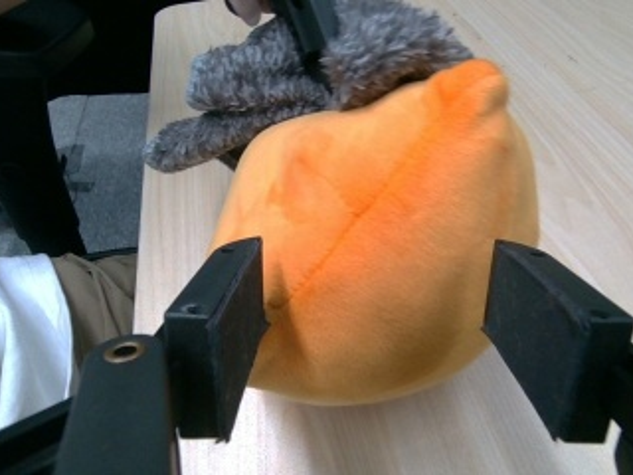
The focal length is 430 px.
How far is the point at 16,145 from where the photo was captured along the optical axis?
0.403m

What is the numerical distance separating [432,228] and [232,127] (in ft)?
0.318

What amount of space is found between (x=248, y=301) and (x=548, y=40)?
1.310 ft

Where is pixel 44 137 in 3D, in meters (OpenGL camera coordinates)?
(-0.257, 0.095, -0.415)

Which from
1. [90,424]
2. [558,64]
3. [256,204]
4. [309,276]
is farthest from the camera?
[558,64]

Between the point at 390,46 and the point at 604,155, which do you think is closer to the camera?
the point at 390,46

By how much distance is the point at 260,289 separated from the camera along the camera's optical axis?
0.100 metres

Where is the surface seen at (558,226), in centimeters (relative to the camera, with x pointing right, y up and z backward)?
(13.6, 0.6, -23.6)

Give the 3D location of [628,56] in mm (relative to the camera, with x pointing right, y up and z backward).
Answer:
(258, 150, -344)

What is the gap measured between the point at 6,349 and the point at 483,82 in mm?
290

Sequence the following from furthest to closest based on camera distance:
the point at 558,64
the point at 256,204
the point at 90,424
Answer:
the point at 558,64 → the point at 256,204 → the point at 90,424

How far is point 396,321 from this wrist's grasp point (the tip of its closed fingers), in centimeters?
2.1

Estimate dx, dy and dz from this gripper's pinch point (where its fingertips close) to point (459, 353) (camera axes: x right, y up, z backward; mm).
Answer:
(25, -23, -2)

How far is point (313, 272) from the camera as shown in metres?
0.113

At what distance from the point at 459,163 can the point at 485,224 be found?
23 mm

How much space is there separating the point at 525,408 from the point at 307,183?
0.133 metres

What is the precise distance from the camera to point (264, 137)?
15.7 centimetres

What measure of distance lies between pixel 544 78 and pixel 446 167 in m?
0.276

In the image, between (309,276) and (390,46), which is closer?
(309,276)

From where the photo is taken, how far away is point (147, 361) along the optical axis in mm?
65

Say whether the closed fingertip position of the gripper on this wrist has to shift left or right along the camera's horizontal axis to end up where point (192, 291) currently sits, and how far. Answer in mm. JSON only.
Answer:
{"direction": "left", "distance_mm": 36}

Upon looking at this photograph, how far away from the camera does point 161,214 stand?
0.866ft

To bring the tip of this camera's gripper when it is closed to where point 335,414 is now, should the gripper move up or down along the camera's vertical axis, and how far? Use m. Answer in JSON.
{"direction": "down", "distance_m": 0.066}

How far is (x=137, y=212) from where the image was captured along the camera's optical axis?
1.212 meters

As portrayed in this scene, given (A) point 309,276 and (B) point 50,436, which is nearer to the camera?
(B) point 50,436

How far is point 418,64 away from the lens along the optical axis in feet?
0.466

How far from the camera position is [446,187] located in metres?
0.120
